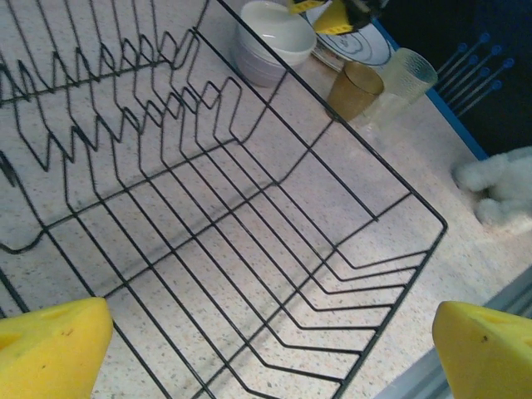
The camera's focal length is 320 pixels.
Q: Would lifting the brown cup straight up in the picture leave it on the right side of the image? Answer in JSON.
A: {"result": "yes"}
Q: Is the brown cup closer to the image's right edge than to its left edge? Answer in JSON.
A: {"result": "yes"}
